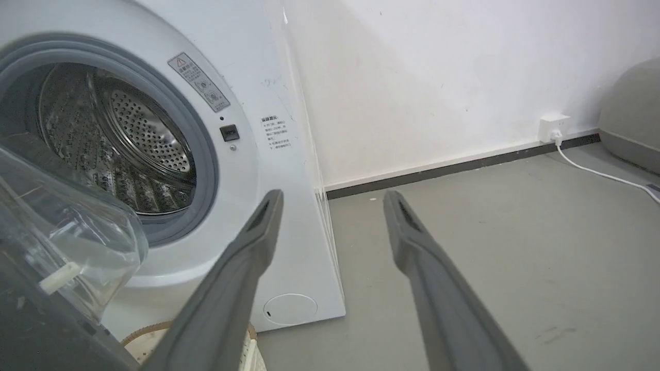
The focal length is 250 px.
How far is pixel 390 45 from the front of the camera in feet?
2.490

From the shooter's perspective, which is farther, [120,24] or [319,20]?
[319,20]

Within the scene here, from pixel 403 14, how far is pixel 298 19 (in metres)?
0.307

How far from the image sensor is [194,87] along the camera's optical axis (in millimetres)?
329

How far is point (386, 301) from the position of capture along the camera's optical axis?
0.620 meters

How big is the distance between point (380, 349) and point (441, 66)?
82.2cm

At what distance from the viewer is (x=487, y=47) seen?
78.7 cm

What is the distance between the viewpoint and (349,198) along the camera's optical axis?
1.024m

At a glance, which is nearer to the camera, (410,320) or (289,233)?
(289,233)

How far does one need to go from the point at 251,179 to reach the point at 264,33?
20.6cm

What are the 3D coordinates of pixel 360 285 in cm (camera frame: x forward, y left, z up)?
(67.2, -8.7, -27.0)

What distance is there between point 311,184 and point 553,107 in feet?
3.467

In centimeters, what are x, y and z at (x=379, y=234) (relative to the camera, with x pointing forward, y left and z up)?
(81.6, -16.5, -16.4)

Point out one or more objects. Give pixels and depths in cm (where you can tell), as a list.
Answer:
- wall socket [552, 127]: 91.7 cm
- steel drum [119, 138]

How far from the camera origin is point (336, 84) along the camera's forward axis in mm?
800

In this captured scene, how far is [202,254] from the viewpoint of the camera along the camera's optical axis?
1.532 feet

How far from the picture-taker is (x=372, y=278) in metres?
0.683

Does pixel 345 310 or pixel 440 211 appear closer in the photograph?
pixel 345 310
